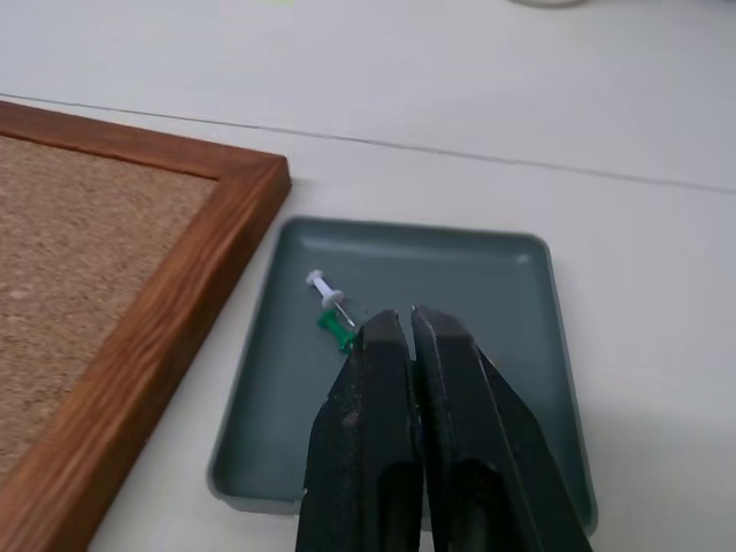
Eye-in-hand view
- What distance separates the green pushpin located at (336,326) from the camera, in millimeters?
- about 141 millimeters
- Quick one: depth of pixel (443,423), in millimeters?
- about 61 millimeters
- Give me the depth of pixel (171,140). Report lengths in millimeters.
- about 179 millimeters
